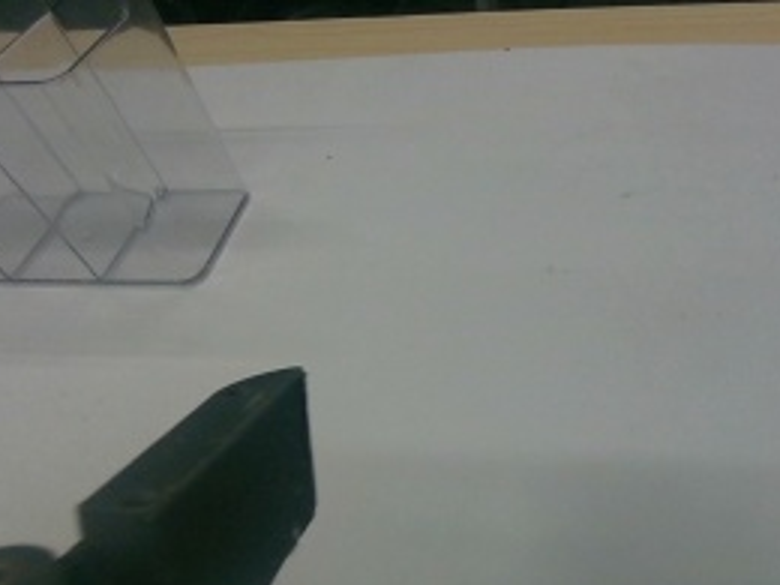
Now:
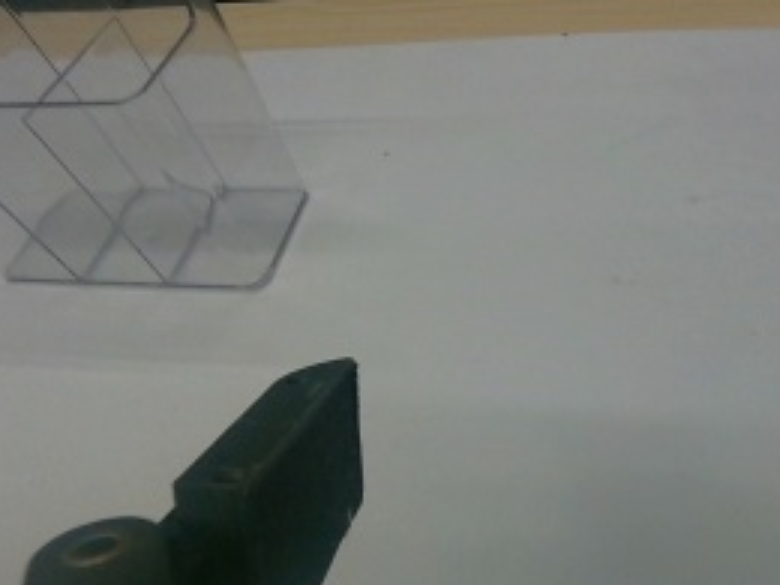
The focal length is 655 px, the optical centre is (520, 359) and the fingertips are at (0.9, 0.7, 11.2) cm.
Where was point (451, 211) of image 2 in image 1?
[390, 208]
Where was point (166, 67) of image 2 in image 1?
[101, 63]
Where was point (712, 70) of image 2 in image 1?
[647, 80]
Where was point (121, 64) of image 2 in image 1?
[50, 51]
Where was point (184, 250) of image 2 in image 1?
[120, 248]
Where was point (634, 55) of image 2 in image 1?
[573, 67]
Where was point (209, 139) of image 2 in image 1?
[152, 146]
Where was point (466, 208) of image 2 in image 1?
[405, 205]
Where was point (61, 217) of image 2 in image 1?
out of view
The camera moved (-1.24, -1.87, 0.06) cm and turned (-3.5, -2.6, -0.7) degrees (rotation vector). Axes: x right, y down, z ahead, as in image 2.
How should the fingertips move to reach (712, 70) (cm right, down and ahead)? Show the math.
Same point in image 1: (647, 80)
Lens distortion: small
Without the rotation = (647, 80) rotated by (3.5, 2.6, 0.7) degrees = (686, 30)
Disparity in y = 30 - 70 = -40 px
Pixels from centre = 30 - 359 = -329 px
Depth = (focal length * move down - pixels from centre * move ahead) / disparity = (655 * (-1.87) - (-329) * 0.06) / (-40) = (-1224.85 - (-19.74)) / (-40) = -1205.11 / (-40) = 30.1 cm
Right of the camera = (x - centre x) * depth / focal length = (712 - 520) * 30.1 / 655 = 8.8 cm
Down from the camera = (y - centre y) * depth / focal length = (70 - 359) * 30.1 / 655 = -13.3 cm
From the fingertips = (right, down, depth) - fingertips = (8.8, -13.3, 30.1) - (0.9, 0.7, 11.2) = (7.9, -14.0, 18.9) cm
Would the fingertips close on that exact spot? no
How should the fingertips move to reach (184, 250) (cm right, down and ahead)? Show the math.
Same point in image 1: (120, 248)
Lens distortion: small
Without the rotation = (120, 248) rotated by (3.5, 2.6, 0.7) degrees = (157, 205)
Disparity in y = 205 - 250 = -45 px
Pixels from centre = 205 - 359 = -154 px
Depth = (focal length * move down - pixels from centre * move ahead) / disparity = (655 * (-1.87) - (-154) * 0.06) / (-45) = (-1224.85 - (-9.24)) / (-45) = -1215.61 / (-45) = 27.0 cm
Right of the camera = (x - centre x) * depth / focal length = (184 - 520) * 27.0 / 655 = -13.9 cm
Down from the camera = (y - centre y) * depth / focal length = (250 - 359) * 27.0 / 655 = -4.5 cm
From the fingertips = (right, down, depth) - fingertips = (-13.9, -4.5, 27.0) - (0.9, 0.7, 11.2) = (-14.8, -5.2, 15.8) cm
Would the fingertips close on that exact spot? no
